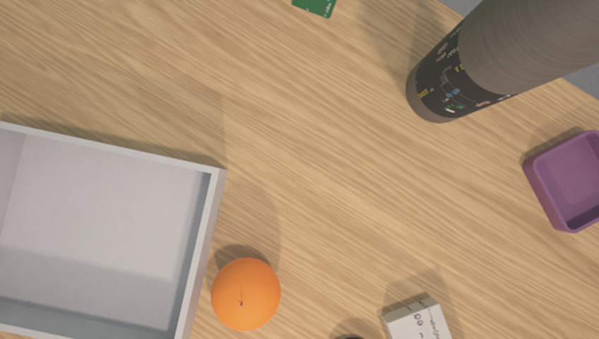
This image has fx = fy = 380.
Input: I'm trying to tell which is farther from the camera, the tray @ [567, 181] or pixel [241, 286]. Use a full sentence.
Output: In this photo, of the tray @ [567, 181] and pixel [241, 286], the more distant one is the tray @ [567, 181].
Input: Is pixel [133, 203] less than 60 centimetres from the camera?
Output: yes
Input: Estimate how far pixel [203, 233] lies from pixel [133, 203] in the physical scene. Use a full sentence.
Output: Measured point to point, pixel [133, 203] and pixel [203, 233] are 11.6 centimetres apart.
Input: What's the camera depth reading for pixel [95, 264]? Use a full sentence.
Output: The camera's distance to pixel [95, 264] comes out to 47.1 centimetres.
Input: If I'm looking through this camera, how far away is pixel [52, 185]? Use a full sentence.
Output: The depth of pixel [52, 185] is 47.4 centimetres.
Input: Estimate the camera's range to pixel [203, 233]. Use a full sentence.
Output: From the viewpoint of this photo, pixel [203, 233] is 42.4 centimetres away.
